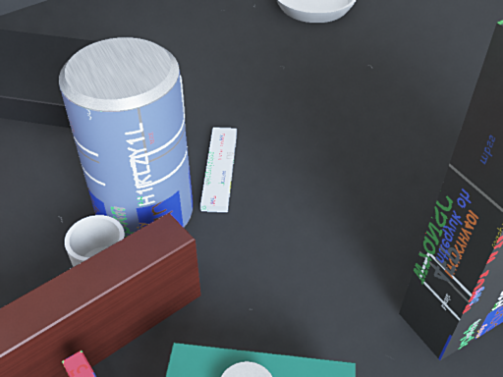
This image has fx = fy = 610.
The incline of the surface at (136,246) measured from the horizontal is 0 degrees.
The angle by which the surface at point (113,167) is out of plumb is 0 degrees.
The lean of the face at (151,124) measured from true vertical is 0 degrees.
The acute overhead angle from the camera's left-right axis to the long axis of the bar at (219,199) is 86 degrees.
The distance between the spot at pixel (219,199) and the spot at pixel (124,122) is 12 cm.
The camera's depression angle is 47 degrees.
